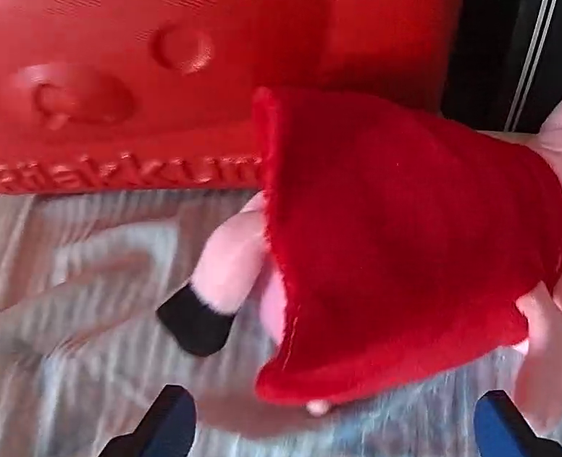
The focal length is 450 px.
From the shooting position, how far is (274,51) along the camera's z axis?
0.138 metres

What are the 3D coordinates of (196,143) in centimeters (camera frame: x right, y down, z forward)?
(-3.7, -3.7, 19.0)

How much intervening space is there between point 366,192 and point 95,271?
6.37 inches

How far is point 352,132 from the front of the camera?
12.1cm

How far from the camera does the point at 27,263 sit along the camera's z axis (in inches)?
9.11

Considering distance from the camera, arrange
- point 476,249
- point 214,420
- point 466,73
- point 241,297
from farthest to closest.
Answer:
point 466,73, point 214,420, point 241,297, point 476,249

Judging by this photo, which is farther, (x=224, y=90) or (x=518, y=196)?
(x=224, y=90)

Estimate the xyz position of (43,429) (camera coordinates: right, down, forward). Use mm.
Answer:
(-114, 88, 170)

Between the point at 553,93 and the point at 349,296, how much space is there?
0.558ft

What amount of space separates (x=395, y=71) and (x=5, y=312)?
220 millimetres

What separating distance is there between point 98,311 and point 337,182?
0.486 feet

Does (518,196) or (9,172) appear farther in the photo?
(9,172)

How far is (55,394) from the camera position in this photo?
7.09 inches

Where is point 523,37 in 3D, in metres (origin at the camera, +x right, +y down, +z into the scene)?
(0.107, -0.091, 0.168)

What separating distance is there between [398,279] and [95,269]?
168 mm

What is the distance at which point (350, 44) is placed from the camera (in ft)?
0.451

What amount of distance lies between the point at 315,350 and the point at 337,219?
3.4cm

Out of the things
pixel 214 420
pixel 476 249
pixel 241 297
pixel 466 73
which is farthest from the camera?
pixel 466 73

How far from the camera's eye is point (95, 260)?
224mm

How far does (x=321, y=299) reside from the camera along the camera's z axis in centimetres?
10.8

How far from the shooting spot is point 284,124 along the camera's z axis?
116mm

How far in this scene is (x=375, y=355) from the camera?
11.5 centimetres

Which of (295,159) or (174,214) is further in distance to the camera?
(174,214)
